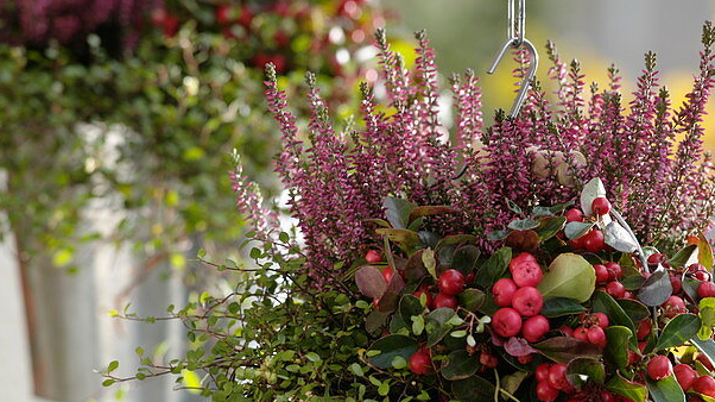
The real-world distance between the metal s-hook at 526,75 and the pink heather flower at 502,154 is approximately 5 cm.
Along the camera's viewing axis, the pink heather flower at 502,154 is 117 cm out.
From the viewpoint of this photo, the metal s-hook is 119 cm away.
The red berry cluster at 520,301 sits 111 cm from the camera.
